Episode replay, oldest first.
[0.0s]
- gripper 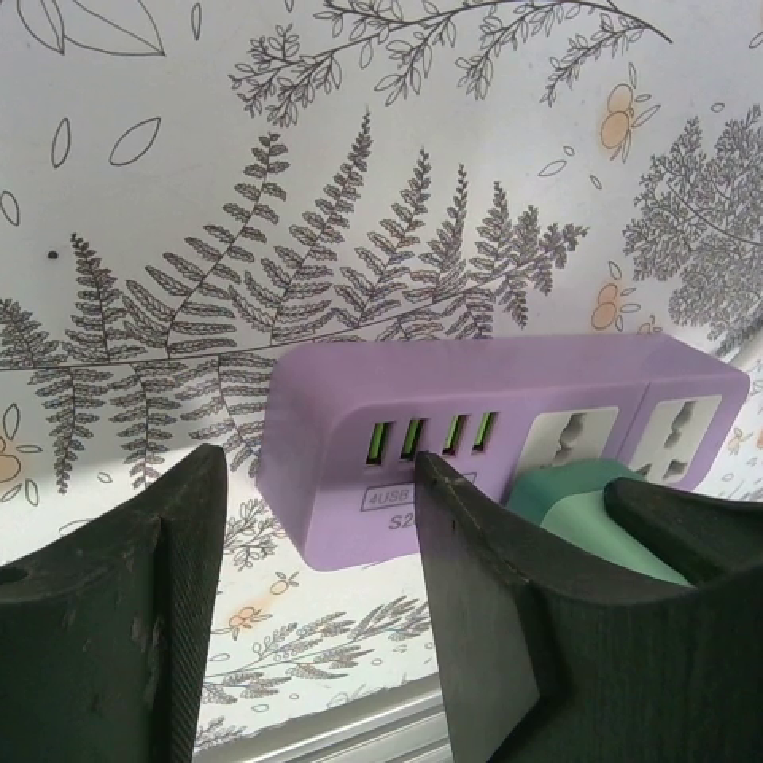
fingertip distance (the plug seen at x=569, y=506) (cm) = 6.7
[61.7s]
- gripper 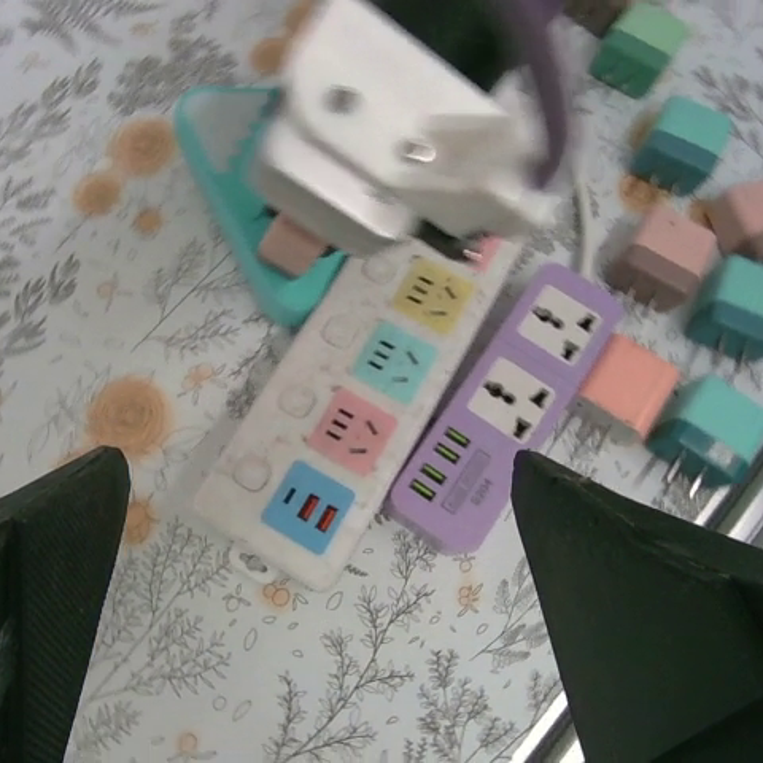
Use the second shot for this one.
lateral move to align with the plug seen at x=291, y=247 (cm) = left: 1.3
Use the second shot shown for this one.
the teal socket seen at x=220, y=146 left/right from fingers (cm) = left: 5.4
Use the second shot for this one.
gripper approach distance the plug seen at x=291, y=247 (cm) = 15.4
